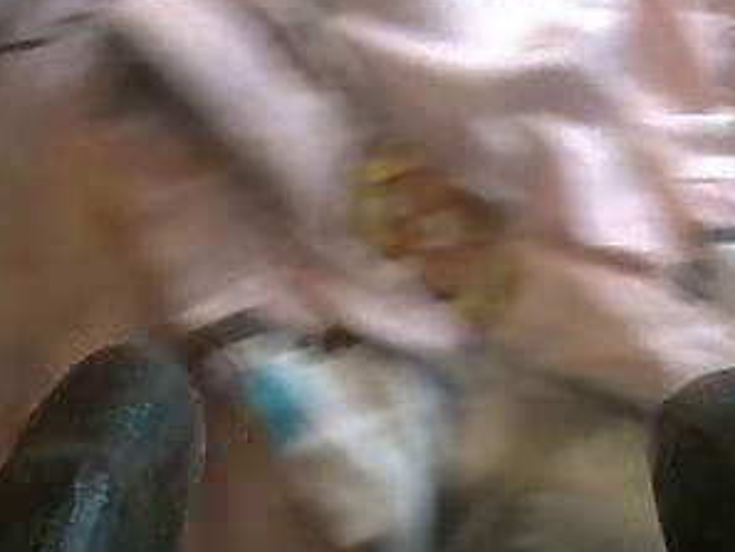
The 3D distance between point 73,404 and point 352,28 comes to 27.1 cm.
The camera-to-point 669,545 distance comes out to 9.6 cm.
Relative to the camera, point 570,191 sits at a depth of 34.7 cm.
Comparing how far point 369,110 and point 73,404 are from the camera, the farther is point 369,110.
